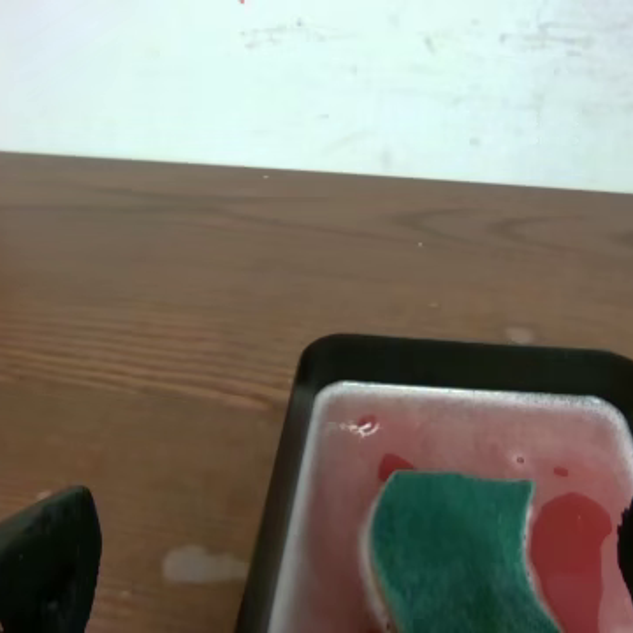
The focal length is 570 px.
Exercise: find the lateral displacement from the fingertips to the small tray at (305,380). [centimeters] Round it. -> Left 3cm.
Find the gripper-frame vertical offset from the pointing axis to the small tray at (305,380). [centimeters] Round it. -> Down 10cm.
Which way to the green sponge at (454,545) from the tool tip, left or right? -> Right.
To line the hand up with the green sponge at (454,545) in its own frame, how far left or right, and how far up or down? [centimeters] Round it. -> Right 4cm / down 11cm.
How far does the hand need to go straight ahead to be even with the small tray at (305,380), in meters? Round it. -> 0.20m.
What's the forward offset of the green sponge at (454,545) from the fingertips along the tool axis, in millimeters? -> 97mm.
